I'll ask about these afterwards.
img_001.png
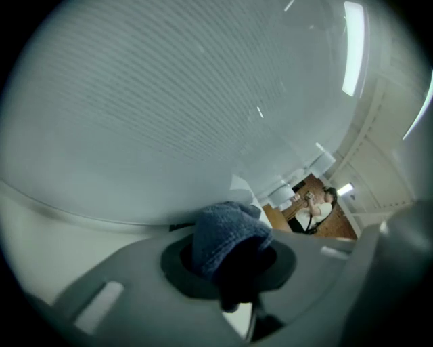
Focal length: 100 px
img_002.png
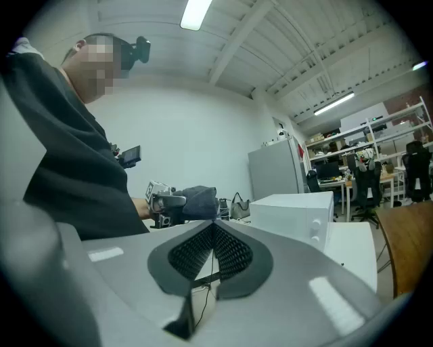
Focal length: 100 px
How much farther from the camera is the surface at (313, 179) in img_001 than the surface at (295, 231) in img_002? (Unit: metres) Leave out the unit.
2.89
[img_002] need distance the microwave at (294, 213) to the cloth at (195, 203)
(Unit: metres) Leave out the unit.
0.44
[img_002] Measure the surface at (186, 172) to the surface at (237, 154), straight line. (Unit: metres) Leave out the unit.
0.69
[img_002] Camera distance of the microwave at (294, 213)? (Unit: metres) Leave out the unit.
0.37
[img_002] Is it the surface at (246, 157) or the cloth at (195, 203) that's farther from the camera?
surface at (246, 157)
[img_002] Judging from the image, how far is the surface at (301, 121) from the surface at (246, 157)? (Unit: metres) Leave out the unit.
3.22
